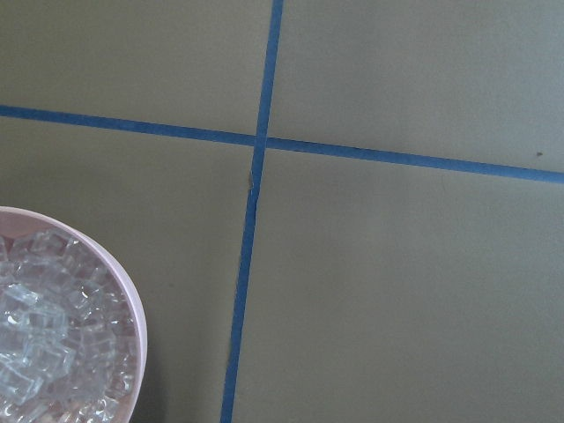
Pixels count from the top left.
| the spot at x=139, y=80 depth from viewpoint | 374 mm |
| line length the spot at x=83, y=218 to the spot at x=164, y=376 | 159 mm |
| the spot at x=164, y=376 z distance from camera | 361 mm |
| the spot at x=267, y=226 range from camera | 371 mm |
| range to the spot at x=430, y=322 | 370 mm |
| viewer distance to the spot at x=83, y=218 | 366 mm |
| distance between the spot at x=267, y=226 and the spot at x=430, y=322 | 172 mm |
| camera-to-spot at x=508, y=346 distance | 371 mm |
